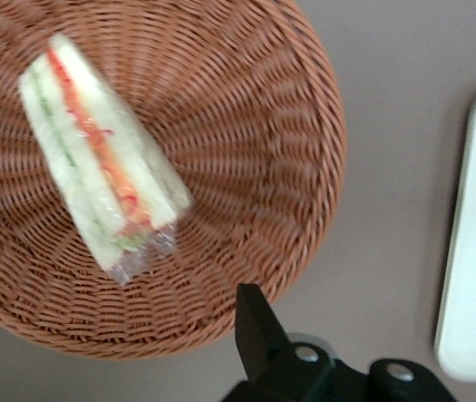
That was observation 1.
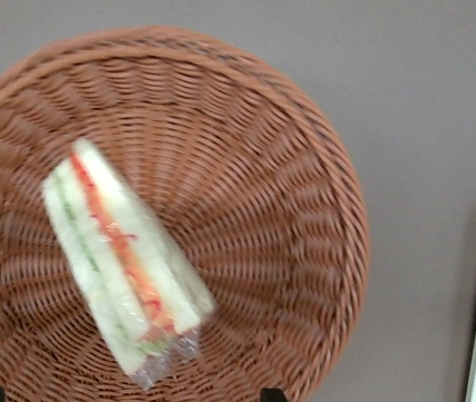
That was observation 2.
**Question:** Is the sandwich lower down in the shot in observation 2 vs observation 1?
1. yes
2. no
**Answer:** 1.

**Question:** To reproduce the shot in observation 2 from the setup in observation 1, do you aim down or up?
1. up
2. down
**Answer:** 1.

